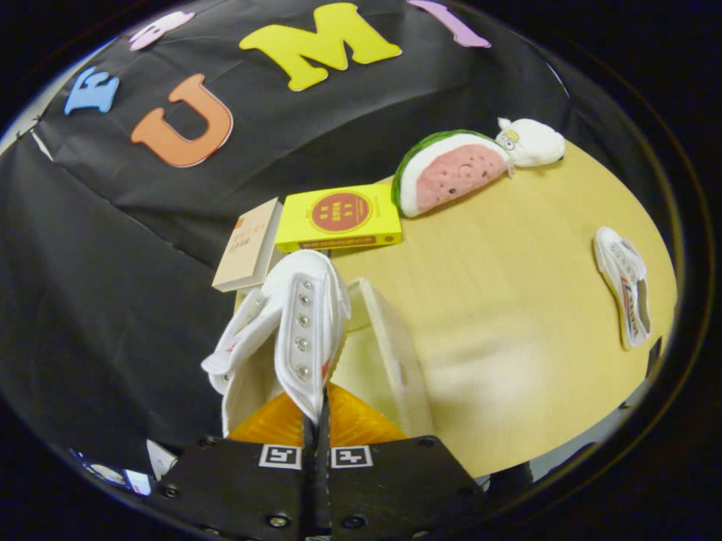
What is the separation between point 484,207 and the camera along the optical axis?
1.507 feet

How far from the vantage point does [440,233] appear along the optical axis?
0.474 m

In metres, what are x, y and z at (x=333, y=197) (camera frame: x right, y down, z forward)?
(-0.059, -0.193, 0.536)

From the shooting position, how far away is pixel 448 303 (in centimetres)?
38.8

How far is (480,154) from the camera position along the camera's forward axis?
0.401 m

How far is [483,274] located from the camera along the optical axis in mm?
388

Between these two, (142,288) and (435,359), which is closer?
(435,359)

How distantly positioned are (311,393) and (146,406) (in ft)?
3.256

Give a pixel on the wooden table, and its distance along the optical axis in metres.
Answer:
(513,300), 0.334 metres

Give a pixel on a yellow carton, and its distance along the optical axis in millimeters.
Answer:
(340, 218), 499 millimeters

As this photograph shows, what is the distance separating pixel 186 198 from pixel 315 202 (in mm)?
502

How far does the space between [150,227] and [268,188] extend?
1.700 ft

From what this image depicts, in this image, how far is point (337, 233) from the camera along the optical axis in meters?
0.478

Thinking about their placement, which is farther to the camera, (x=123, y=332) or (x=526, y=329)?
(x=123, y=332)

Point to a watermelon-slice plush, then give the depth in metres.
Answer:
[448, 172], 0.421 metres

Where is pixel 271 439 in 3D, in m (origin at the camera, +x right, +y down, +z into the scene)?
(-0.035, 0.086, 0.074)

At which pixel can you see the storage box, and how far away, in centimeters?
[389,353], 22.5 centimeters

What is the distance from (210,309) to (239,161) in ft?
2.180

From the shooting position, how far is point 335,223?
0.492m

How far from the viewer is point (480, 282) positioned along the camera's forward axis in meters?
0.382

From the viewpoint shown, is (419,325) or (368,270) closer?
(419,325)

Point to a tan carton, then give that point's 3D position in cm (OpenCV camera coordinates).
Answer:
(248, 244), at (-26.9, -7.4, 53.8)

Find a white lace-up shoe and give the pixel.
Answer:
[295, 324]
